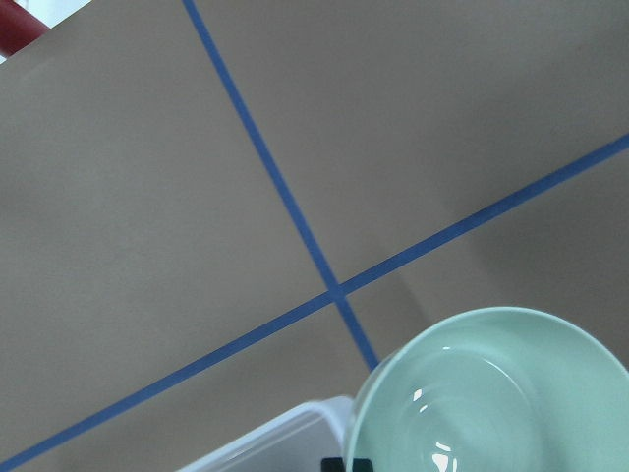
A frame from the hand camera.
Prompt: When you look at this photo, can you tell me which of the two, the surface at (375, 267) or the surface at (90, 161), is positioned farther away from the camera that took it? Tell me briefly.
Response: My answer is the surface at (90, 161).

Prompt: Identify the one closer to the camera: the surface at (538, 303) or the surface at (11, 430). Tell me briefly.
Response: The closer one is the surface at (538, 303).

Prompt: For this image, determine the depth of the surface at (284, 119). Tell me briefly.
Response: 40.3 centimetres.

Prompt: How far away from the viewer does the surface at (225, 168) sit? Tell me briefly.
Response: Looks like 41.0 centimetres.

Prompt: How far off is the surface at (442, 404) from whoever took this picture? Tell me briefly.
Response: Roughly 22.2 centimetres.

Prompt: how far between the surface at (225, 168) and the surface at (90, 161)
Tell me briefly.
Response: About 14.5 centimetres apart.

